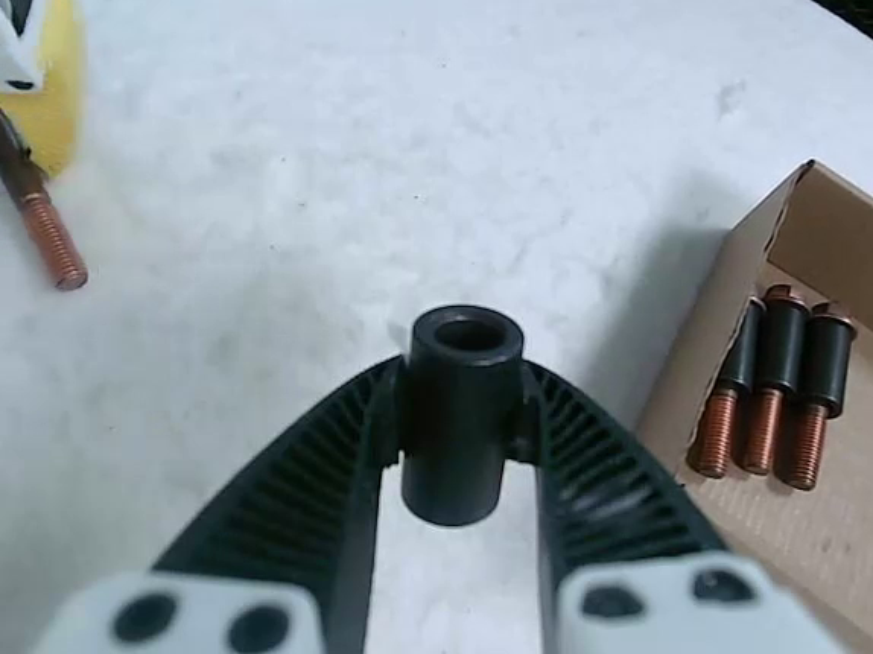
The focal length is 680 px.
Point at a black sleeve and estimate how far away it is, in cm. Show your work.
Location: (461, 450)
Endpoints: (467, 306), (467, 525)
Apparent span = 525 − 306 = 219 px
Physical span ≈ 4.3 cm
Depth = focal length × physical span / apparent span = 680 × 4.3 / 219 = 13.4 cm
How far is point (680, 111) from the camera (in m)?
0.320
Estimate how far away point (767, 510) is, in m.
0.229
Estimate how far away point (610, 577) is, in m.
0.080
